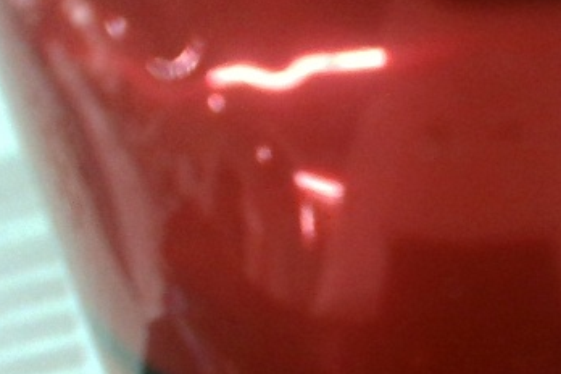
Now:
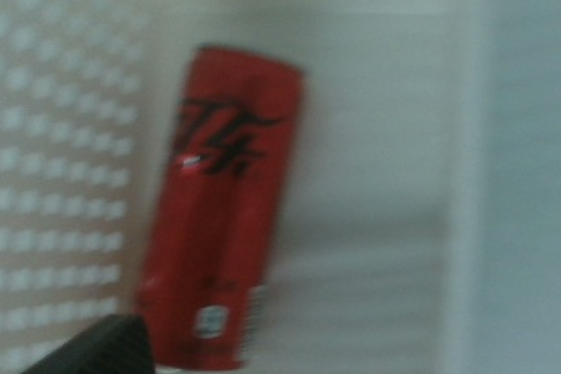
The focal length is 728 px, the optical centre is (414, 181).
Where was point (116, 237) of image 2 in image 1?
out of view
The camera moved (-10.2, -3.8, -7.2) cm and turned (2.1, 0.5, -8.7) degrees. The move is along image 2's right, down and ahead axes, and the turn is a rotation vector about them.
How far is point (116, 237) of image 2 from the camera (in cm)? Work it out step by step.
Match in image 1: out of view, so can't triangulate
Estimated depth ~ 34.2 cm
